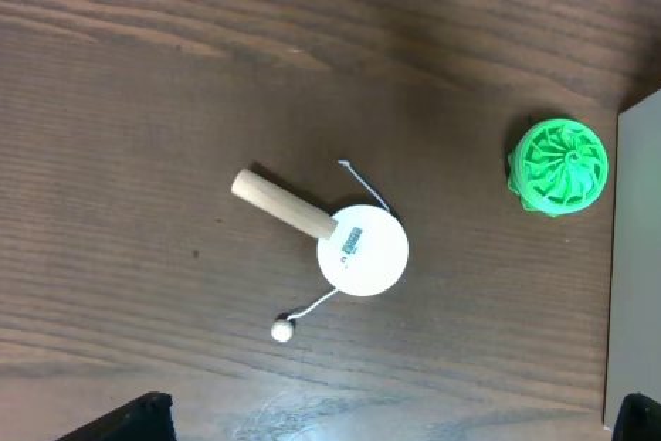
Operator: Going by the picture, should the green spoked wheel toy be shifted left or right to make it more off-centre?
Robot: right
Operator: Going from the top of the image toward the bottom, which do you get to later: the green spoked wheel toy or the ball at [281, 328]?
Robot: the ball
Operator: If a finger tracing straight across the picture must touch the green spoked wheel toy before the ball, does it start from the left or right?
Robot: right
